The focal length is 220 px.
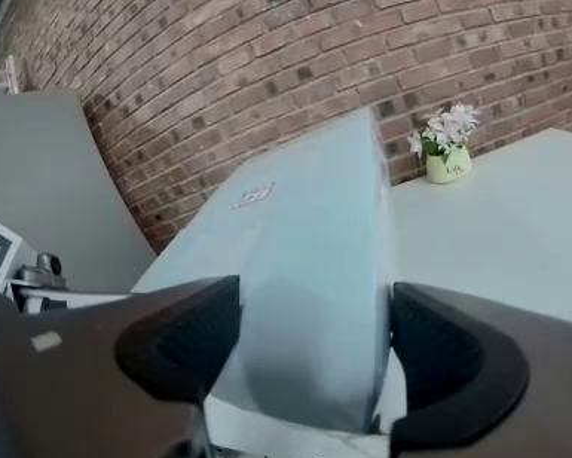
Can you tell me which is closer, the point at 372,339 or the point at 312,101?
the point at 372,339

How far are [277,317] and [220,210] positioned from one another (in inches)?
4.22

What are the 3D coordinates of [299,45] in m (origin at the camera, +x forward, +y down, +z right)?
(0.460, -0.477, 0.024)

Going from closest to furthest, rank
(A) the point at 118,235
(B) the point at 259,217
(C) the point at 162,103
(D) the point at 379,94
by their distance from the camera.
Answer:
1. (B) the point at 259,217
2. (D) the point at 379,94
3. (C) the point at 162,103
4. (A) the point at 118,235

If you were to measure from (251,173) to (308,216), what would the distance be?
10.3 centimetres

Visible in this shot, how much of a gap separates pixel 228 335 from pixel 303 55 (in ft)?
2.063

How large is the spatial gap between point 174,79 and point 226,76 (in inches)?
7.19

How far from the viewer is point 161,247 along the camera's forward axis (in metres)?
0.955

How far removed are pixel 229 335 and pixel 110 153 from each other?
1.002 meters

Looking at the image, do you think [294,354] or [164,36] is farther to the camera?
[164,36]

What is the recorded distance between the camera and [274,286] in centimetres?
10.8

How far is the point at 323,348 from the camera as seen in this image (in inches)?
3.07

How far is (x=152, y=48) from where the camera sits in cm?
51.8

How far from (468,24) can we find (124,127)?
3.886 feet

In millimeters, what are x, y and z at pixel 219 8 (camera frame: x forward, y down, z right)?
(430, -598, -215)

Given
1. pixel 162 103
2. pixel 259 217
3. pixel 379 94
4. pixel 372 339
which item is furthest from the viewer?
pixel 162 103

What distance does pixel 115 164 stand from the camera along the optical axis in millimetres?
778

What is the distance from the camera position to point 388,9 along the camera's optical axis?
362 millimetres

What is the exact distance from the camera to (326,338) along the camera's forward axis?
80mm

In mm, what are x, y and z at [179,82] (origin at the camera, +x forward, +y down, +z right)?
(569, -430, -348)

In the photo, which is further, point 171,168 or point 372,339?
point 171,168

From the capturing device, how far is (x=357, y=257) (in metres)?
0.095

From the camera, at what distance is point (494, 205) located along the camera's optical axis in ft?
1.163
